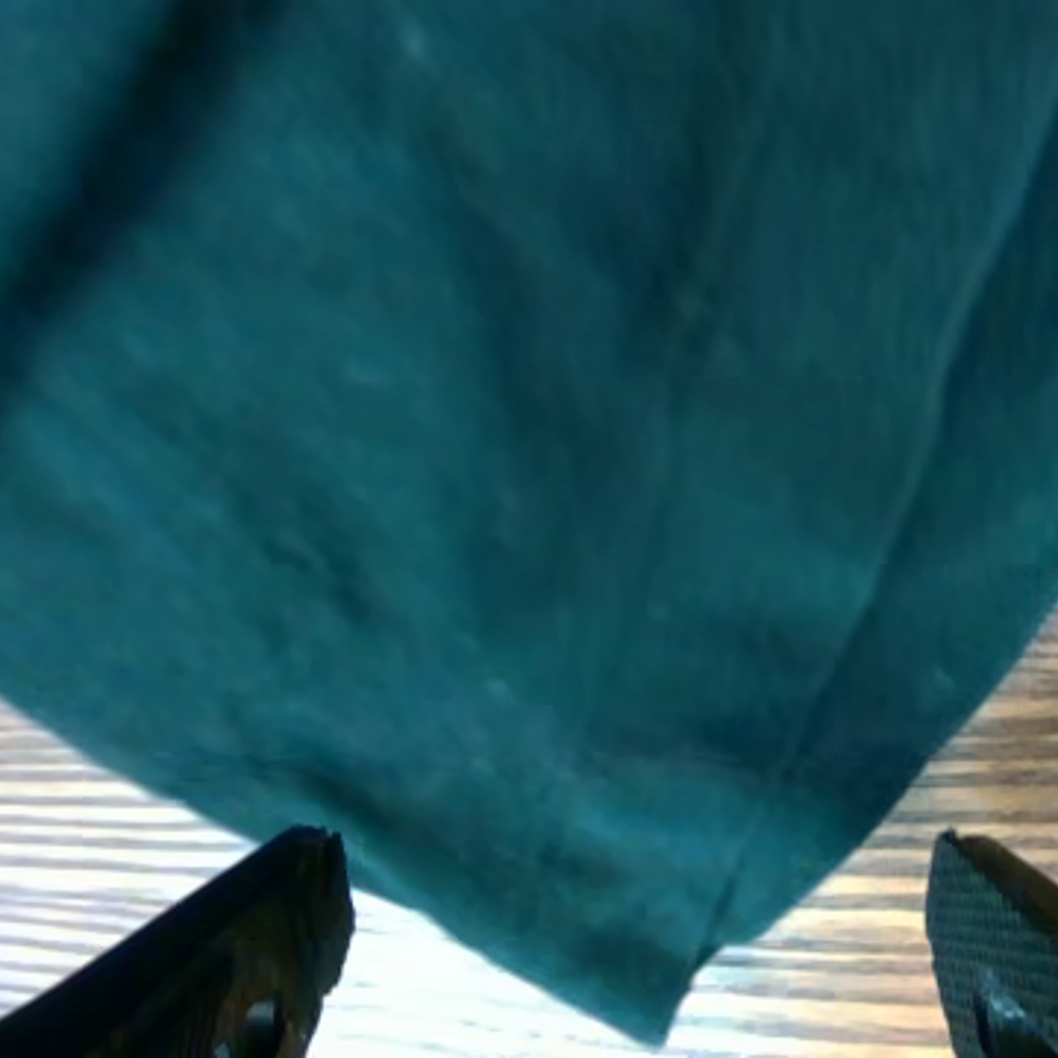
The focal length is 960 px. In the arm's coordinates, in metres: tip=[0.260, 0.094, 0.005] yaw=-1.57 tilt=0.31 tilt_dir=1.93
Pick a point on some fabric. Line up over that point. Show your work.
Fabric: pixel (480, 401)
Spot straight below the gripper: (680, 759)
Offset right in the image ≈ -0.022 m
Offset up in the image ≈ 0.040 m
Image right, in the arm's axes = (cos(yaw), sin(yaw)) = (cos(-1.57), sin(-1.57)) = (0.001, -1.000)
Image up, in the arm's axes = (-sin(yaw), cos(yaw)) = (1.000, 0.001)
Move = offset right × image right + offset up × image up = -0.022 × (0.001, -1.000) + 0.040 × (1.000, 0.001) = (0.040, 0.022) m
Goal = tip + move = (0.260, 0.094) + (0.040, 0.022) = (0.300, 0.116) m
Length of the move = √(0.040² + 0.022²) = 0.046 m
Lined up to begin with (within 0.02 m)? 0.046 ≥ 0.02, so no
